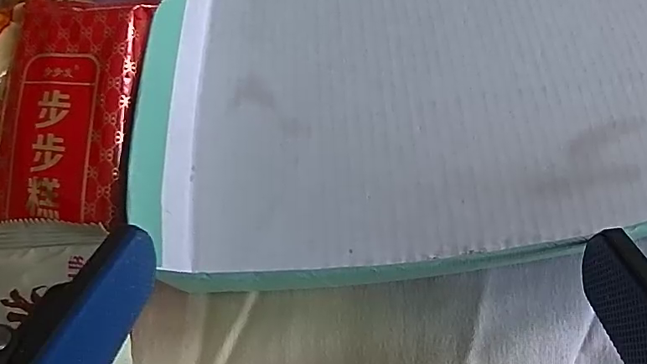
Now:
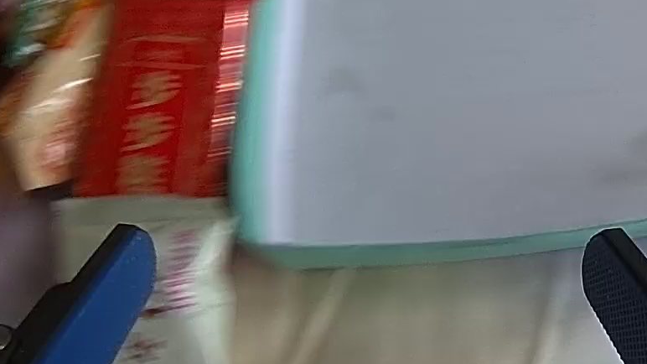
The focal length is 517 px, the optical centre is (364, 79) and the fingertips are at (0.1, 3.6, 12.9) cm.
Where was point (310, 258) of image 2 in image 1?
[213, 284]
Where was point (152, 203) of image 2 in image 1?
[51, 227]
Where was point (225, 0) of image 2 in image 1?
[123, 11]
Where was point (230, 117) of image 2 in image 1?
[123, 135]
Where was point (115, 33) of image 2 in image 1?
[19, 52]
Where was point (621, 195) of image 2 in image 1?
[558, 207]
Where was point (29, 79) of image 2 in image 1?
out of view
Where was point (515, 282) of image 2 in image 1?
[432, 306]
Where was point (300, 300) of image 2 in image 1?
[207, 326]
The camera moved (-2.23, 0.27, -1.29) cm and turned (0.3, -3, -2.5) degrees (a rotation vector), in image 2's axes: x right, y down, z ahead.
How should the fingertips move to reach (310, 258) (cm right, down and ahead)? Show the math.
Same point in image 1: (213, 284)
Lens distortion: too large to triangulate
Depth: about 13.7 cm
Right of the camera: about -1.5 cm
Down from the camera: about 5.0 cm
From the fingertips = (right, down, depth) - fingertips = (-1.5, 5.0, 13.7) - (0.1, 3.6, 12.9) = (-1.6, 1.4, 0.8) cm
Between the fingers? maybe
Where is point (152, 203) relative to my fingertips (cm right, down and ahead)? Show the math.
Same point in image 1: (51, 227)
Lens distortion: too large to triangulate
Depth: about 13.9 cm
Right of the camera: about -6.2 cm
Down from the camera: about 3.6 cm
From the fingertips = (right, down, depth) - fingertips = (-6.2, 3.6, 13.9) - (0.1, 3.6, 12.9) = (-6.3, 0.0, 1.0) cm
Between the fingers? no
